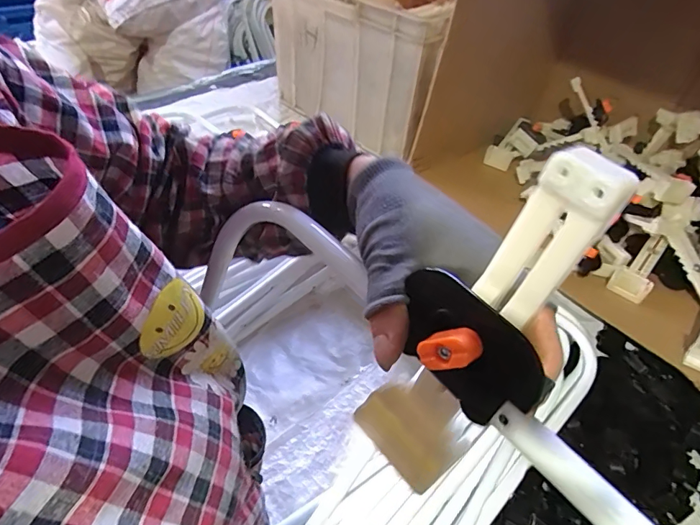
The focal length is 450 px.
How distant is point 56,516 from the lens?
0.133 metres

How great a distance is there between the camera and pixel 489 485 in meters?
0.525

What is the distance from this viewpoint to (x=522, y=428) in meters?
0.199

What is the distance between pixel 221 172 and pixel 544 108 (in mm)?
1146

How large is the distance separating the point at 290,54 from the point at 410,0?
333 mm

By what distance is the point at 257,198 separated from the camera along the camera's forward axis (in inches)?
12.60

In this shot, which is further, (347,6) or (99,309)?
(347,6)

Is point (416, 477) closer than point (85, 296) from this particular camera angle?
No

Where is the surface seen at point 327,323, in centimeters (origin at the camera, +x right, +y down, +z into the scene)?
(-3.8, 10.3, 75.8)

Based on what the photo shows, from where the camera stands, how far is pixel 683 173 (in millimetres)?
959

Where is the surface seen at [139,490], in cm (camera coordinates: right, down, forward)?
(-7.6, 8.3, 16.0)

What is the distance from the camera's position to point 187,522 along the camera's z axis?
0.179m

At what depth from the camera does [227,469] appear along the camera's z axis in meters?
0.208

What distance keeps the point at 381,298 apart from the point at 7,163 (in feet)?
0.521

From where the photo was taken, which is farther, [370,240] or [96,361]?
[370,240]

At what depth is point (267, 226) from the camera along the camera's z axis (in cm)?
31.5

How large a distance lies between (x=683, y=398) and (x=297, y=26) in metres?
1.066

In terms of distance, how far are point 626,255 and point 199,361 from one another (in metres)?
0.912

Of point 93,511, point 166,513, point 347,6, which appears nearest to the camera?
point 93,511

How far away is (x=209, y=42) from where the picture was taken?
5.525ft

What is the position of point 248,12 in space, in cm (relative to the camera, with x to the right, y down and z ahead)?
(-38.4, -94.5, 168.9)

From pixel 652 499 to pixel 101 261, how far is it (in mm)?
701

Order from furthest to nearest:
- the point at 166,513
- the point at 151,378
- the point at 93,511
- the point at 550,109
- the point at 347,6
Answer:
1. the point at 550,109
2. the point at 347,6
3. the point at 151,378
4. the point at 166,513
5. the point at 93,511
